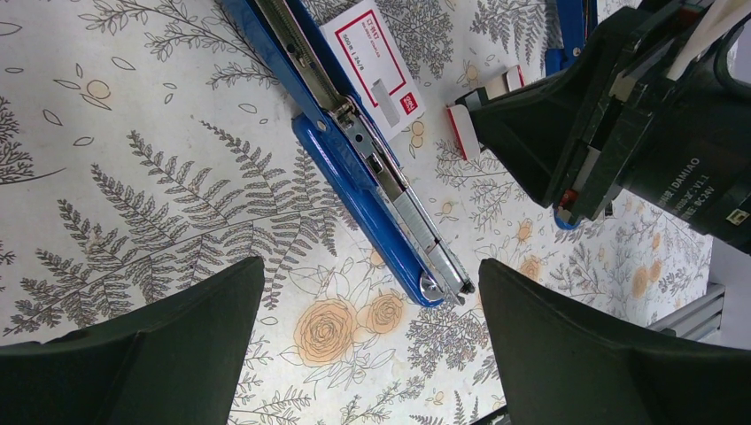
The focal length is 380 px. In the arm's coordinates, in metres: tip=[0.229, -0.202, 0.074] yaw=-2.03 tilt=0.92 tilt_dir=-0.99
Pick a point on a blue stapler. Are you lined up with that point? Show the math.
Blue stapler: pixel (337, 133)
Where the gripper would land if lowered straight down: (303, 239)
Offset right in the image ≈ 0.007 m
Offset up in the image ≈ 0.055 m
Image right, in the arm's axes = (cos(yaw), sin(yaw)) = (cos(-2.03), sin(-2.03)) = (-0.443, -0.896)
Image up, in the arm's axes = (-sin(yaw), cos(yaw)) = (0.896, -0.443)
Move = offset right · image right + offset up · image up = 0.007 · (-0.443, -0.896) + 0.055 · (0.896, -0.443) = (0.046, -0.031) m
Target = tip + move = (0.229, -0.202) + (0.046, -0.031) = (0.275, -0.233) m
Length of the move = √(0.046² + (-0.031)²) = 0.055 m
Lined up (within 0.02 m)? 0.055 ≥ 0.02, so no
